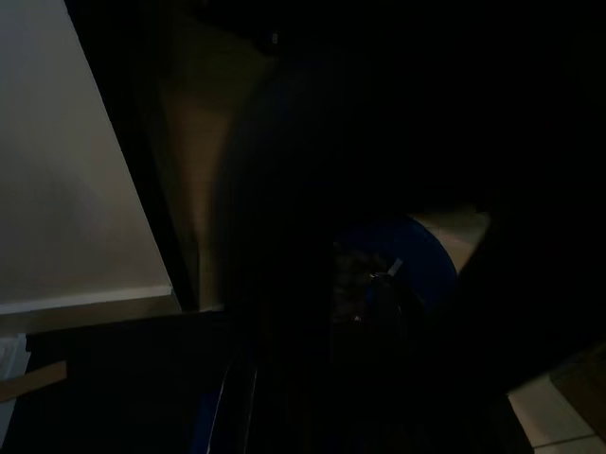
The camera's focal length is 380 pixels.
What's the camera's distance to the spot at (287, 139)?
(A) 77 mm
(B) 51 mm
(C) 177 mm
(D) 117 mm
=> D
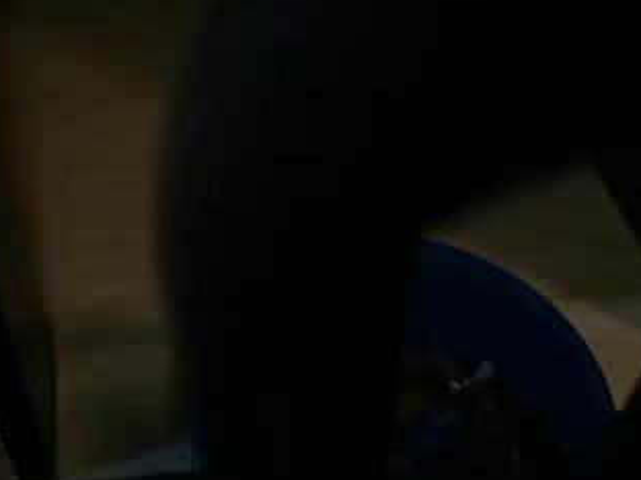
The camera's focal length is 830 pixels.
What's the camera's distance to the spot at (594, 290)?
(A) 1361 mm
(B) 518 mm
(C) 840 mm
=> C
